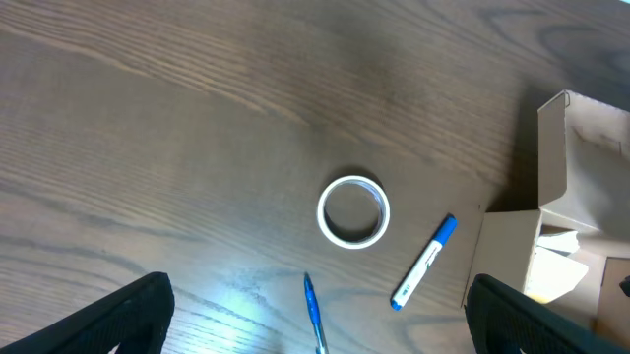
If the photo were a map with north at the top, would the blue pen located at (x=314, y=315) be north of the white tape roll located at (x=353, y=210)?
no
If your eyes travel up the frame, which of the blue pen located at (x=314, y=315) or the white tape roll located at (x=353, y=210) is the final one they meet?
the white tape roll
